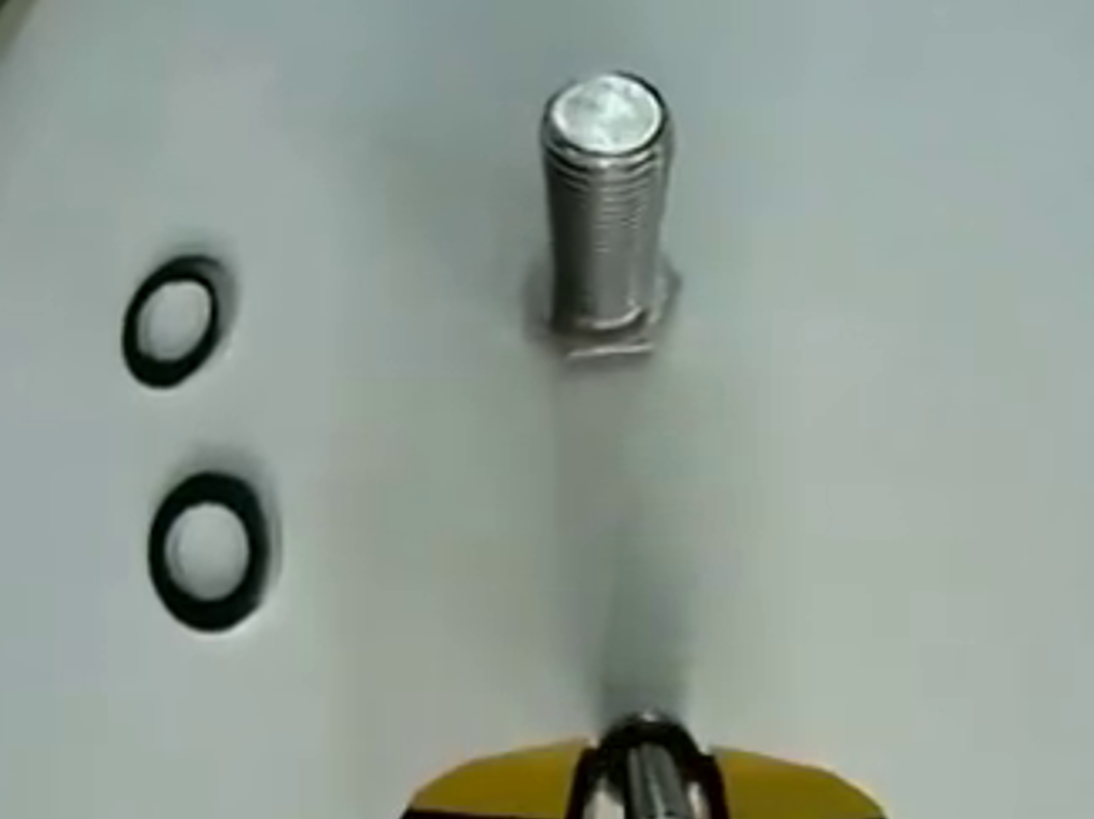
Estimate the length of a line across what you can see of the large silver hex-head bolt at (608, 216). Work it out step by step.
Physical size ≈ 1.8 cm
Opposite edges: (548, 216), (662, 216)
Size in pixels = 662 − 548 = 114 px
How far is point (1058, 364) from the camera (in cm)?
15.9
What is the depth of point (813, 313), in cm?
15.9
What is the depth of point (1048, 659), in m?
0.141
